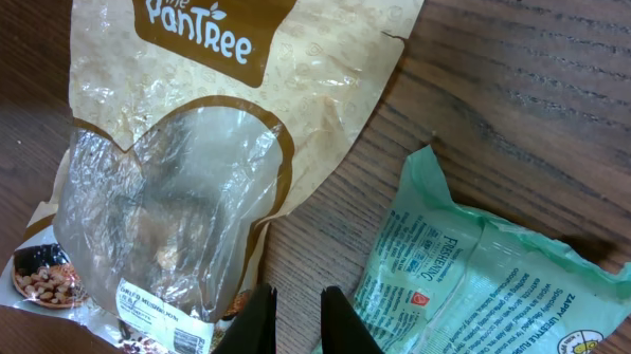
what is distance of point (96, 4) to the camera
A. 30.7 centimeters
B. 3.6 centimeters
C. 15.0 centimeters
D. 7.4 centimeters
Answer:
C
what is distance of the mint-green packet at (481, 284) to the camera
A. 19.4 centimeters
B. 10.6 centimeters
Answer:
B
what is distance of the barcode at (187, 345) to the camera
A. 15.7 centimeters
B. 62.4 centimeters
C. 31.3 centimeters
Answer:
A
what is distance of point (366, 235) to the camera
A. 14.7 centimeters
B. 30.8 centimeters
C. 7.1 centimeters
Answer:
A
